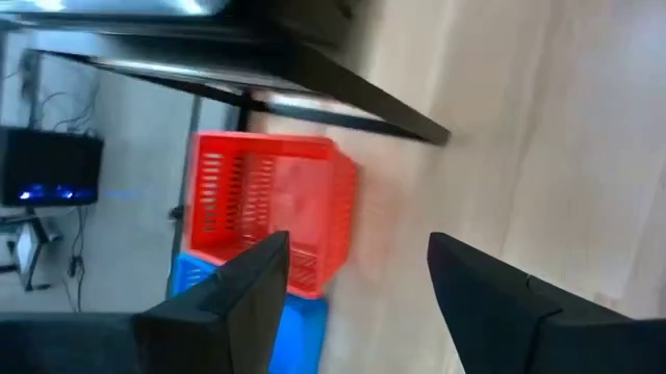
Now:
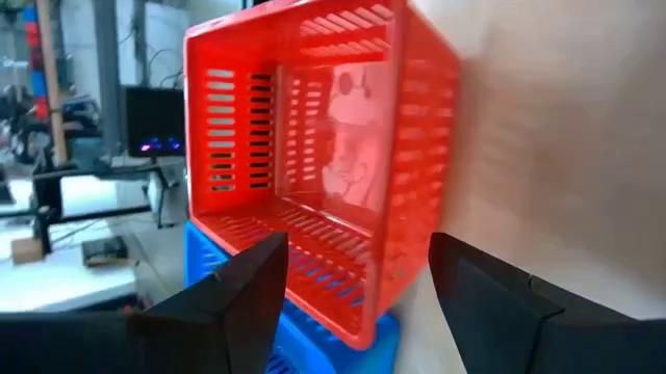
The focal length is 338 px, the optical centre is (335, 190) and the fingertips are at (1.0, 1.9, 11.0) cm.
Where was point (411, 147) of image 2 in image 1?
[336, 205]
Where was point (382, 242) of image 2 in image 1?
[327, 247]
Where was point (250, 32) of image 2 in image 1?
[241, 140]
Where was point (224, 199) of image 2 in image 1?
[210, 236]
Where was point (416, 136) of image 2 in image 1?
[338, 200]
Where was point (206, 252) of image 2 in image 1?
[194, 269]
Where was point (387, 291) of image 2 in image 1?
[327, 273]
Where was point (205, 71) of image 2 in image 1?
[206, 154]
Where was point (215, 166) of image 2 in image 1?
[207, 214]
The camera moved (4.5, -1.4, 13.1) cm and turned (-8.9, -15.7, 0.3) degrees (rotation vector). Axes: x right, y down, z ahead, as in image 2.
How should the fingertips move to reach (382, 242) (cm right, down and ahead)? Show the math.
Same point in image 1: (327, 247)
Lens distortion: small
With the camera's turn undone = (327, 247) rotated by (8.9, 15.7, -0.3) degrees = (421, 194)
Shift in y = 194 - 242 = -48 px
Pixels from centre = 194 - 190 = 4 px
Depth = (focal length × move down - pixels from centre × move ahead) / shift = (338 × (-1.4) - 4 × 13.1) / (-48) = (-473.2 - 52.4) / (-48) = -525.6 / (-48) = 11.0 cm
Right of the camera = (x - centre x) × depth / focal length = (382 - 335) × 11.0 / 338 = 1.5 cm
Down from the camera = (y - centre y) × depth / focal length = (242 - 190) × 11.0 / 338 = 1.7 cm
Offset = (right, down, depth) - fingertips = (1.5, 1.7, 11.0) - (1.0, 1.9, 11.0) = (0.5, -0.2, 0.0) cm
Between the fingers? yes
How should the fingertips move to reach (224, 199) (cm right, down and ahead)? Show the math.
Same point in image 1: (210, 236)
Lens distortion: small
With the camera's turn undone = (210, 236) rotated by (8.9, 15.7, -0.3) degrees = (309, 182)
Shift in x = 309 - 224 = 85 px
Pixels from centre = 309 - 335 = -26 px
Depth = (focal length × move right - pixels from centre × move ahead) / shift = (338 × 4.5 - (-26) × 13.1) / 85 = (1521 - (-340.6)) / 85 = 1861.6 / 85 = 21.9 cm
Right of the camera = (x - centre x) × depth / focal length = (224 - 335) × 21.9 / 338 = -7.2 cm
Down from the camera = (y - centre y) × depth / focal length = (199 - 190) × 21.9 / 338 = 0.6 cm
Offset = (right, down, depth) - fingertips = (-7.2, 0.6, 21.9) - (1.0, 1.9, 11.0) = (-8.2, -1.3, 10.9) cm
Between the fingers? no
